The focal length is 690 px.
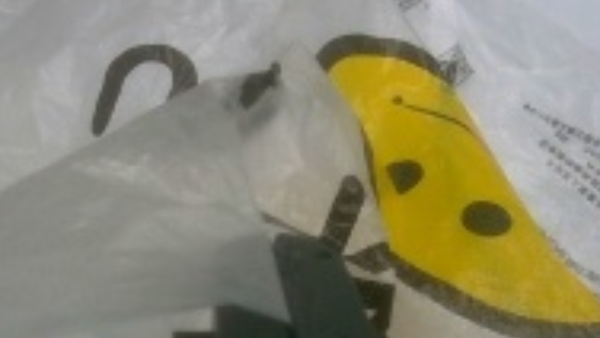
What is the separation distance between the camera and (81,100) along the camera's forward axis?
10.44 inches

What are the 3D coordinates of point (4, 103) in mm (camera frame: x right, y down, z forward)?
(-114, -26, 260)

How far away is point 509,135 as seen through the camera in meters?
0.30

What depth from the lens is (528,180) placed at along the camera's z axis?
0.28 m

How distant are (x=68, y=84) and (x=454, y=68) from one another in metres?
0.16

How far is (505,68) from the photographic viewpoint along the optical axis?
316mm

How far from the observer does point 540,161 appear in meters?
0.29

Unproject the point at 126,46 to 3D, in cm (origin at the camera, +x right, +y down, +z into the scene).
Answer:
(-7.2, -5.0, 28.5)

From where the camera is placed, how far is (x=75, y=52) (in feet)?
0.92

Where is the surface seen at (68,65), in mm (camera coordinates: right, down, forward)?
(-93, -42, 275)

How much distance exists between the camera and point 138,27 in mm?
292

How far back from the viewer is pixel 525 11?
34.1 centimetres

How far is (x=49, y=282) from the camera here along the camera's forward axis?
215 mm
